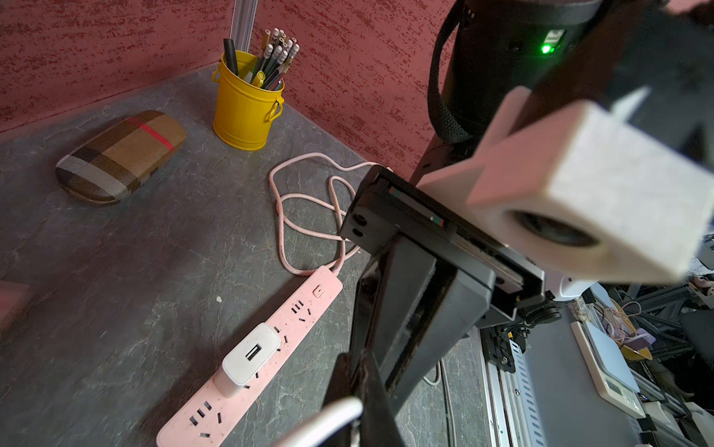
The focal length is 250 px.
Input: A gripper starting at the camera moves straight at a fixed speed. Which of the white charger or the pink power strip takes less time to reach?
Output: the white charger
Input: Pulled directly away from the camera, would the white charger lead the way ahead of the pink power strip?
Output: no
